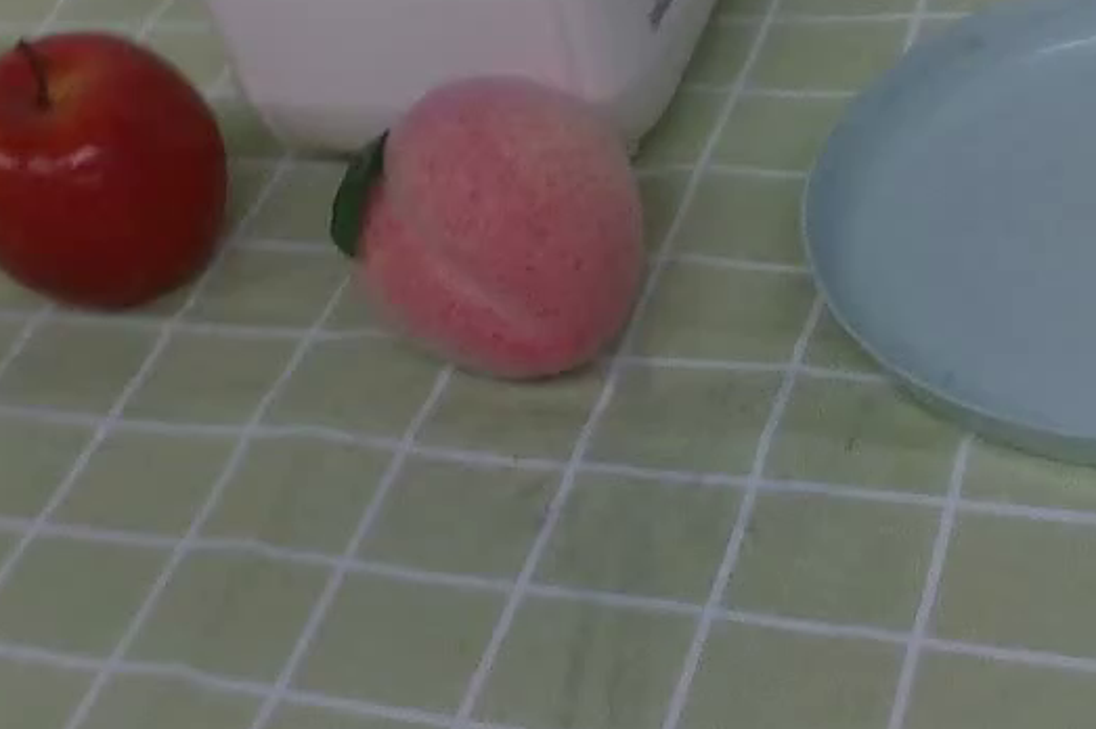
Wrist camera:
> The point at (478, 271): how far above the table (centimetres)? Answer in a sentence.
It's 4.7 centimetres up.
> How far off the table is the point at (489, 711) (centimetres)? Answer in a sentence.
It's 0.0 centimetres up.
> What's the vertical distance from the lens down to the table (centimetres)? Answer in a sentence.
It's 32.9 centimetres up.
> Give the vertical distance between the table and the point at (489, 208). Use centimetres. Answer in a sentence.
It's 6.0 centimetres up.
